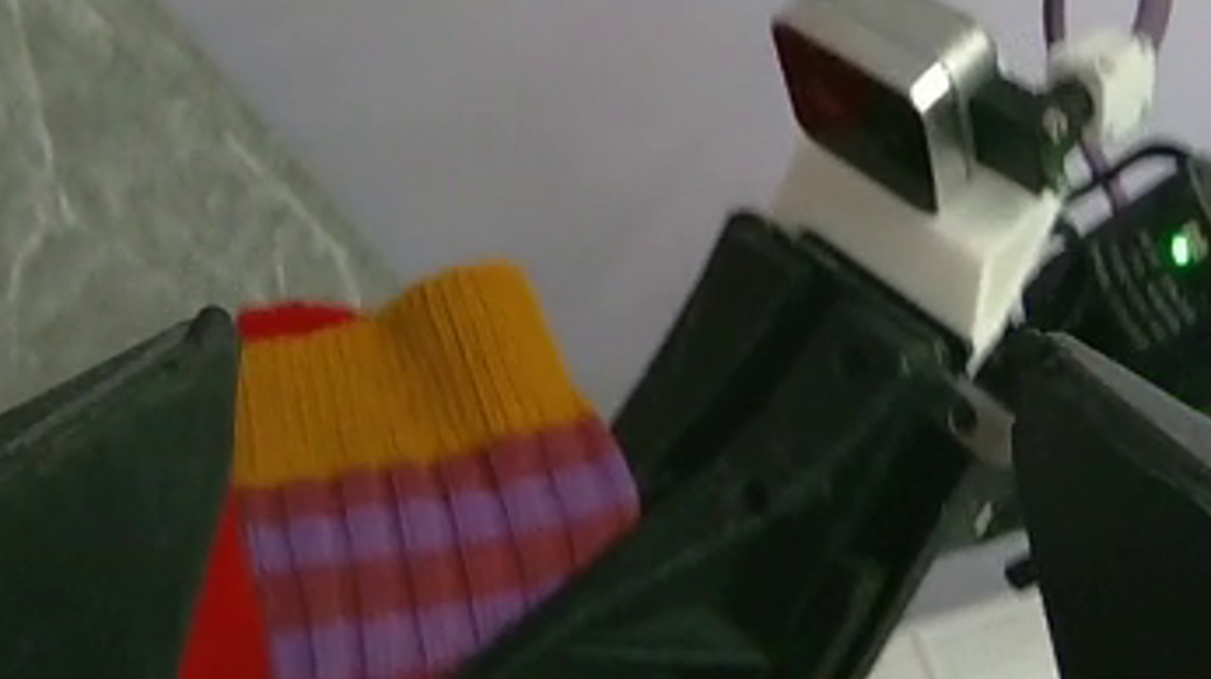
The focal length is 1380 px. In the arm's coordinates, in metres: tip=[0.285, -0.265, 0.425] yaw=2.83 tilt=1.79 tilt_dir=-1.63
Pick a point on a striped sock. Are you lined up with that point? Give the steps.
Striped sock: pixel (428, 477)
Going straight down, the gripper lands: below the image
Gap right in the image ≈ 0.036 m
Gap up in the image ≈ 0.073 m
Image right, in the arm's axes = (cos(yaw), sin(yaw)) = (cos(2.83), sin(2.83)) = (-0.952, 0.307)
Image up, in the arm's axes = (-sin(yaw), cos(yaw)) = (-0.307, -0.952)
Move = gap right * image right + gap up * image up = 0.036 * (-0.952, 0.307) + 0.073 * (-0.307, -0.952) = (-0.057, -0.058) m
Goal = tip + move = (0.285, -0.265) + (-0.057, -0.058) = (0.228, -0.323) m
Length of the move = sqrt((-0.057)^2 + (-0.058)^2) = 0.081 m
Lined up (within 0.02 m)? 0.081 >= 0.02, so no
